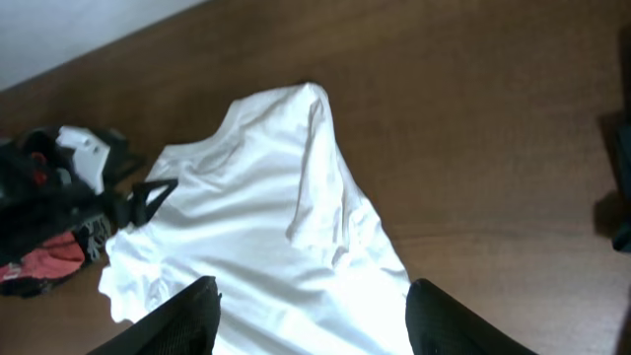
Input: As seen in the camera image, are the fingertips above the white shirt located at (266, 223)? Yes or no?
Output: No.
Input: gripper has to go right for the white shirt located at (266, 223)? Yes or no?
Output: No.
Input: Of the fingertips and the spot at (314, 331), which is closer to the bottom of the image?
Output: The spot at (314, 331).
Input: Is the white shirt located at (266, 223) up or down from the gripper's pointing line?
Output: Down.
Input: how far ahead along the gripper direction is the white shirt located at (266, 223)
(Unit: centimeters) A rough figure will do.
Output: About 33 cm.
